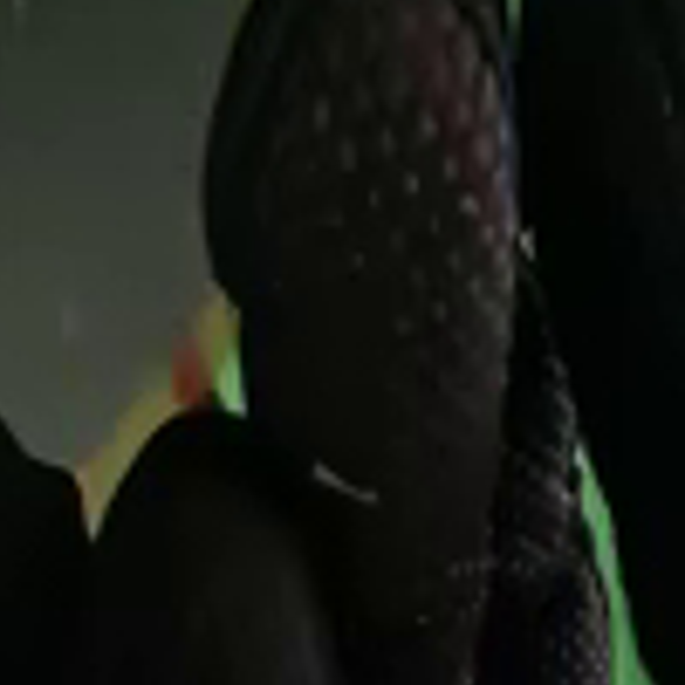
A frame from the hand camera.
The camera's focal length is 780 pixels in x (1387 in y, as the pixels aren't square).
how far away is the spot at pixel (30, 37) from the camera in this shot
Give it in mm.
127 millimeters

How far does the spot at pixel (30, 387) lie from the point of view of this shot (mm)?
209 millimeters

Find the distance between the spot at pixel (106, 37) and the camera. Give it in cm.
14.8 centimeters

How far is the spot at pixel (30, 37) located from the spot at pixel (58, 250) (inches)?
2.2 inches

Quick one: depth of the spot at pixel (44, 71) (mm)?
135 millimeters

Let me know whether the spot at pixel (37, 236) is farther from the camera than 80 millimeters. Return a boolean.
true

